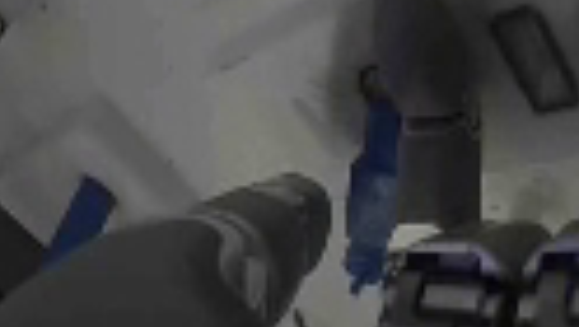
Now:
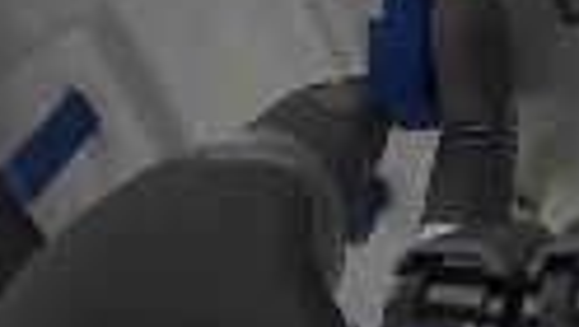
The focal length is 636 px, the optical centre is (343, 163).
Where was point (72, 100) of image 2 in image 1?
[89, 185]
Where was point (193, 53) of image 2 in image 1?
[195, 134]
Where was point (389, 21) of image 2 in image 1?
[372, 141]
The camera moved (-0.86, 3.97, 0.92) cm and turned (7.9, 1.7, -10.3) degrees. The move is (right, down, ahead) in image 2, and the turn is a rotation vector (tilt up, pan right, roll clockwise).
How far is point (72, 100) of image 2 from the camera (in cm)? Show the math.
Match in image 1: (89, 185)
Lens distortion: too large to triangulate
Depth ≈ 22.0 cm
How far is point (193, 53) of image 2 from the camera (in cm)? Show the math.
Match in image 1: (195, 134)
Lens distortion: too large to triangulate
Depth ≈ 19.9 cm
